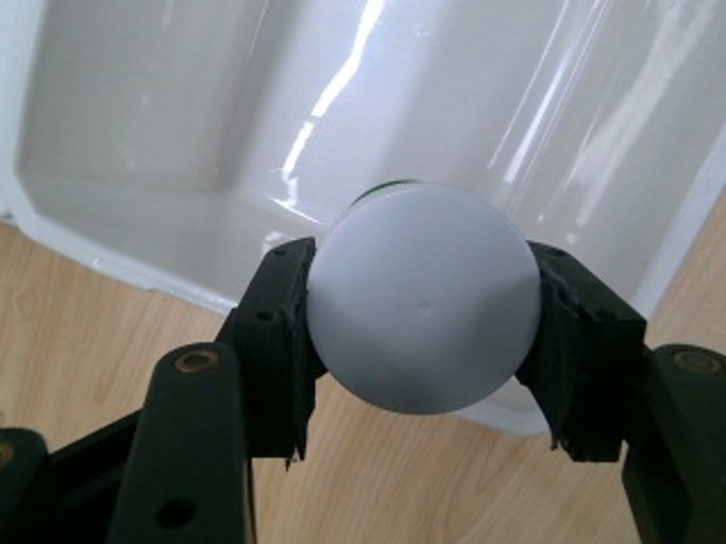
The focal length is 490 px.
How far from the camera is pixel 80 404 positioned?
0.957 feet

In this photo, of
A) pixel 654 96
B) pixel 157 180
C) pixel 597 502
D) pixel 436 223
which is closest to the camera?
pixel 436 223

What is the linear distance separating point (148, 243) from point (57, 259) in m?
0.16

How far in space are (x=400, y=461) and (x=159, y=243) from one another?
7.52 inches

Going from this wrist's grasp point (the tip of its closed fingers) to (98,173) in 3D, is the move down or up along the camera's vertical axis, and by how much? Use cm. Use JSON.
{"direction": "up", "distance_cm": 4.1}

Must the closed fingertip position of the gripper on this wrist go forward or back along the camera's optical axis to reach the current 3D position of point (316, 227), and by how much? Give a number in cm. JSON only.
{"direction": "forward", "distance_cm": 14.0}

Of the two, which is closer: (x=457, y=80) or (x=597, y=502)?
(x=457, y=80)

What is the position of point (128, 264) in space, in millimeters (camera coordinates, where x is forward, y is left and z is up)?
(135, 64, 2)

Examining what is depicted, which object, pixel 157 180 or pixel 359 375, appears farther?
pixel 157 180

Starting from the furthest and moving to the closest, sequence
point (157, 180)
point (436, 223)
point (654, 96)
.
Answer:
point (654, 96), point (157, 180), point (436, 223)

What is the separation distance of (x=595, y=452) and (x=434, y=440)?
0.21 metres

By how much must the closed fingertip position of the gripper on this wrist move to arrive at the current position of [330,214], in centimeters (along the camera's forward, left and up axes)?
(13.9, 2.7, 3.7)

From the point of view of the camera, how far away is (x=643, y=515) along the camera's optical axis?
7.1 centimetres

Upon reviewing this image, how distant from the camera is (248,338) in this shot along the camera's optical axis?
0.252ft

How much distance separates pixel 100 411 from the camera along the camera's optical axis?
29.1cm

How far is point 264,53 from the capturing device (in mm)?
239

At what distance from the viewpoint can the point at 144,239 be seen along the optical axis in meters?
0.15

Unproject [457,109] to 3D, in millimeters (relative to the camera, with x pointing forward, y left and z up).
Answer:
(236, -45, 78)

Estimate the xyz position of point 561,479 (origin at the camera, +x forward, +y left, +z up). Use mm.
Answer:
(274, -111, -116)

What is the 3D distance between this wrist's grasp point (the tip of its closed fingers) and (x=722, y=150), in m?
0.08

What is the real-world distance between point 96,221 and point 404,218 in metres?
0.11

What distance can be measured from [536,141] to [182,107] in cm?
16.5

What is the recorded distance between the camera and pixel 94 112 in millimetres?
162

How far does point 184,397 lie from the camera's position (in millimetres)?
65

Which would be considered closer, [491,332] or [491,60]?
[491,332]

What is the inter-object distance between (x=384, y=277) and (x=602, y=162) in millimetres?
191

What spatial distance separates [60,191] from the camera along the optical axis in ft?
0.48
